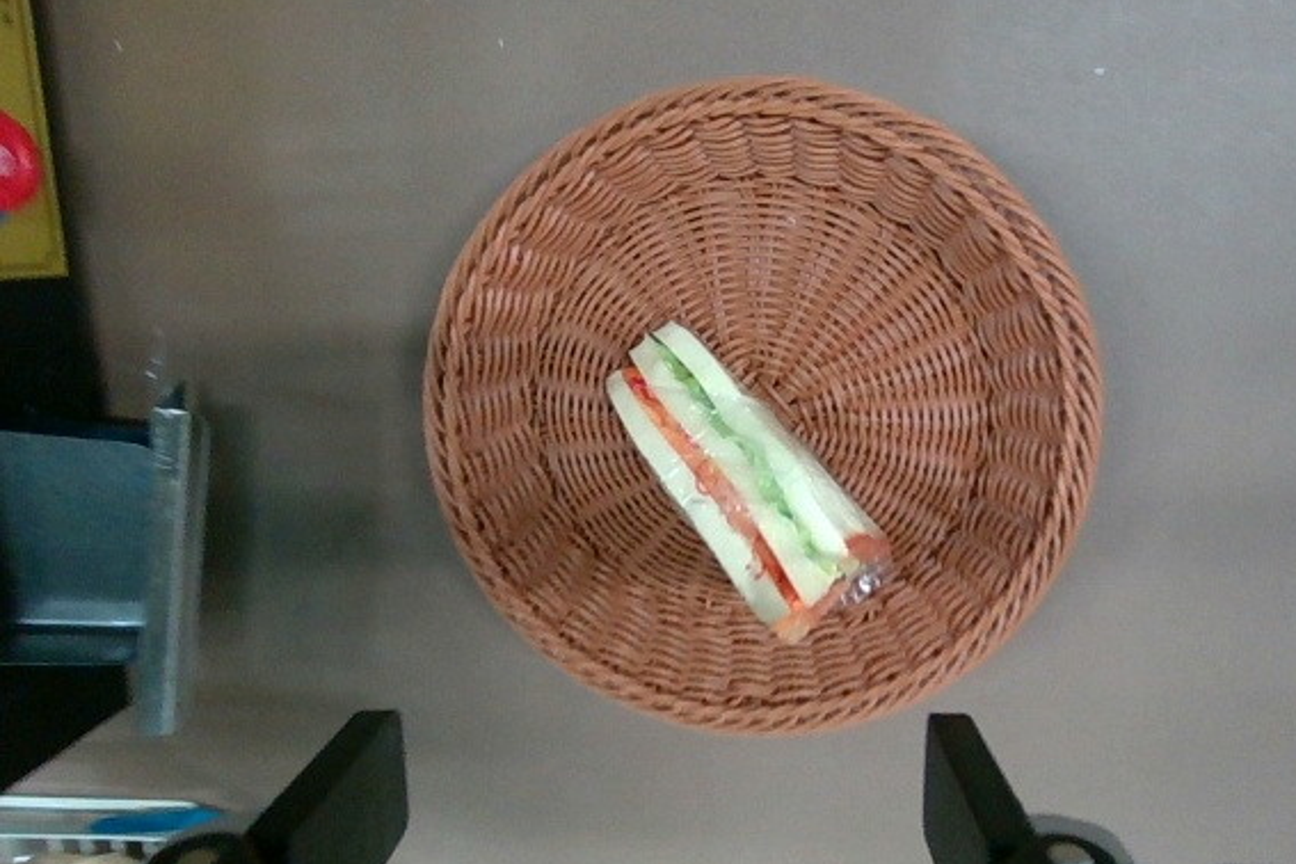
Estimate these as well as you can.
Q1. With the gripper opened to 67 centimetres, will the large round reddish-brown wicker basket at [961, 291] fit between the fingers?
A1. yes

